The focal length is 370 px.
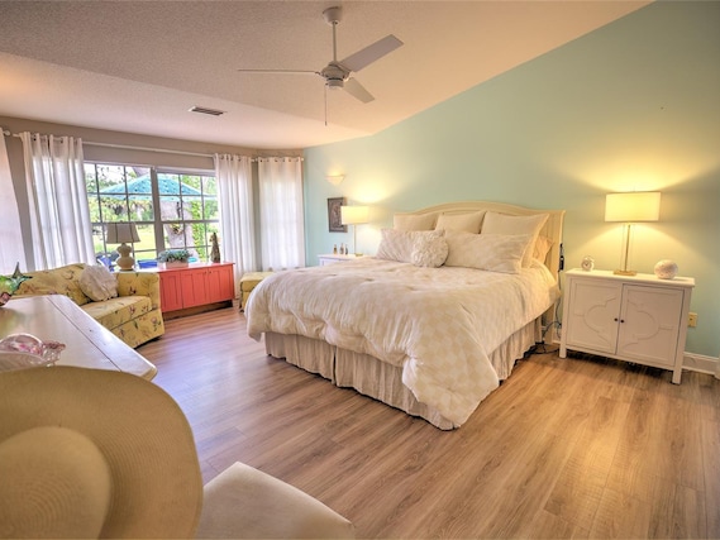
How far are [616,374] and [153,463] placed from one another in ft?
10.8

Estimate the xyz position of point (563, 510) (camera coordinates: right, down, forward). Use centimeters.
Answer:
(87, 103, 156)

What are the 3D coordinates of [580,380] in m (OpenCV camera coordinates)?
(1.67, 0.83, 2.75)

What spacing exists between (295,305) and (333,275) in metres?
0.37

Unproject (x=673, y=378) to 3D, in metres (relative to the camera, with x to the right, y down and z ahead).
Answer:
(2.30, 0.80, 2.66)

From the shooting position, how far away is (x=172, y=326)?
171 inches

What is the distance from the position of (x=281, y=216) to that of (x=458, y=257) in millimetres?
3283

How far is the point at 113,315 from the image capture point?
10.7ft

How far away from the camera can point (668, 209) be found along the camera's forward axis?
2.91m

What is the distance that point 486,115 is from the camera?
12.5 feet

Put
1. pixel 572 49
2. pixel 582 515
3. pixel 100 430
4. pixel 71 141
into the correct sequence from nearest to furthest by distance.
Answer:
pixel 100 430 < pixel 582 515 < pixel 572 49 < pixel 71 141

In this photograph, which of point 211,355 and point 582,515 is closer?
point 582,515

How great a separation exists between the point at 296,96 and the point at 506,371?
9.70 feet

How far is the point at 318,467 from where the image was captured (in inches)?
73.5

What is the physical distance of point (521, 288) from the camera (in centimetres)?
282

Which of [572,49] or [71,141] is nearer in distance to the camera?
[572,49]

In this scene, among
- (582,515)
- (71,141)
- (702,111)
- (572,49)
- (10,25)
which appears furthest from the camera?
(71,141)

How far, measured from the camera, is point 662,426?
212 cm

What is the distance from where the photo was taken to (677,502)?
1580 mm

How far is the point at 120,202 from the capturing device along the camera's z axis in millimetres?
4675

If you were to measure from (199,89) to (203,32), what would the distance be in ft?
2.70

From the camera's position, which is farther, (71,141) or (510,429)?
(71,141)

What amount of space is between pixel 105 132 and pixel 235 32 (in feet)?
9.88
